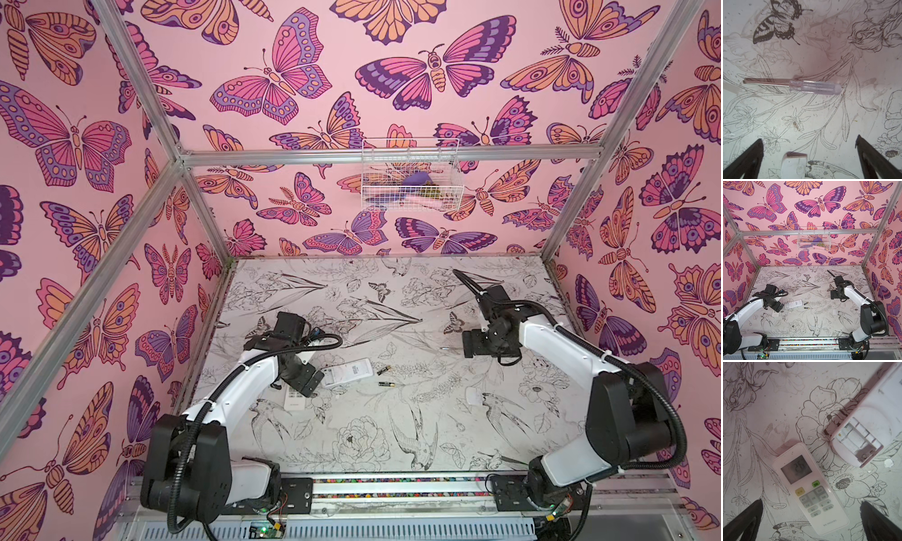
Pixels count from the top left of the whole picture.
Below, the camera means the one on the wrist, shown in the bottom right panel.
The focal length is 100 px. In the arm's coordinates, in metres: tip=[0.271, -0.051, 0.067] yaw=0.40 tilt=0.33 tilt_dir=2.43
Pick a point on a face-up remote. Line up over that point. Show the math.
Face-up remote: pixel (809, 493)
Spot straight below the gripper: (814, 482)
Gap right in the picture ~ -0.008 m
Gap up in the picture ~ -0.017 m
Picture right, in the arm's axes = (cos(yaw), sin(yaw)) = (cos(0.40), sin(0.40)) = (0.921, 0.389)
Picture up, in the arm's axes = (-sin(yaw), cos(yaw)) = (-0.389, 0.921)
Move = gap right * picture right + gap up * picture up = -0.008 * (0.921, 0.389) + (-0.017) * (-0.389, 0.921) = (-0.001, -0.019) m
Goal = tip + move = (0.271, -0.051) + (-0.001, -0.019) = (0.270, -0.070) m
Length of the move = sqrt((-0.001)**2 + (-0.019)**2) = 0.019 m
Lined up already (within 0.02 m)? 0.019 < 0.02, so yes
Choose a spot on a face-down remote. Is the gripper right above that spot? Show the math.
Face-down remote: pixel (882, 413)
Spot straight below the gripper: (814, 482)
Gap right in the picture ~ 0.075 m
Gap up in the picture ~ 0.083 m
Picture right, in the arm's axes = (cos(yaw), sin(yaw)) = (cos(0.40), sin(0.40)) = (0.921, 0.389)
Picture up, in the arm's axes = (-sin(yaw), cos(yaw)) = (-0.389, 0.921)
Move = gap right * picture right + gap up * picture up = 0.075 * (0.921, 0.389) + 0.083 * (-0.389, 0.921) = (0.037, 0.106) m
Goal = tip + move = (0.271, -0.051) + (0.037, 0.106) = (0.308, 0.055) m
Length of the move = sqrt(0.037**2 + 0.106**2) = 0.112 m
Lined up (within 0.02 m)? 0.112 >= 0.02, so no
